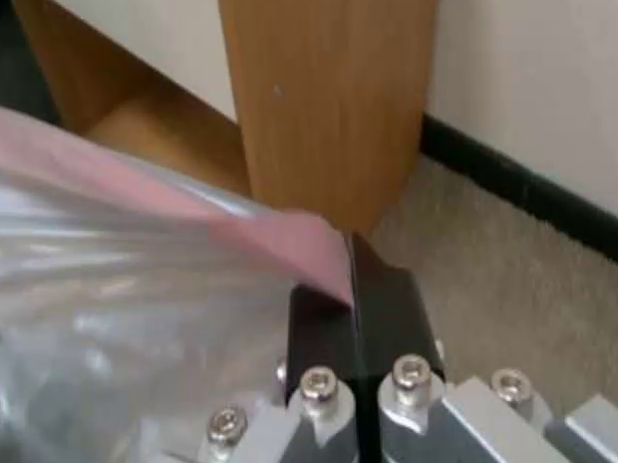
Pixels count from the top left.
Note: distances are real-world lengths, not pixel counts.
The distance from pixel column 354, row 206 to pixel column 562, row 66 is 26.1 centimeters.
The estimated depth of pixel column 354, row 206 from the camera is 58.2 centimeters.
In the real scene, pixel column 41, row 28 and pixel column 333, row 36 are separated by 39.4 centimeters, point to point.
Straight-line distance, pixel column 348, row 39 to pixel column 459, row 246: 29.6 centimeters.
Measured from the camera, pixel column 333, row 36 is 41.3 centimeters away.
The estimated depth of pixel column 508, row 38 from the camera is 54.2 centimeters.
